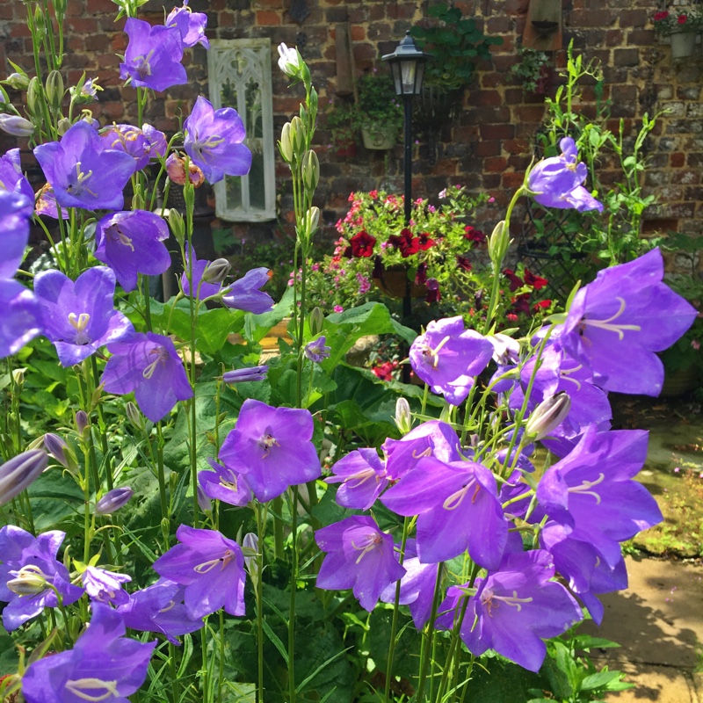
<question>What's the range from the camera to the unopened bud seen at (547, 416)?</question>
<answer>~45.6 centimeters</answer>
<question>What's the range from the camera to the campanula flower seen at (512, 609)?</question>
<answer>~49.3 centimeters</answer>
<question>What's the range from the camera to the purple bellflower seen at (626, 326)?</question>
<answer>~45.5 centimeters</answer>
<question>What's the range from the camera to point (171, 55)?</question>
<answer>~56.8 centimeters</answer>
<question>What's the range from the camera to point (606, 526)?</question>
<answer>~46.5 centimeters</answer>
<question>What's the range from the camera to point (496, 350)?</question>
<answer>~48.0 centimeters</answer>
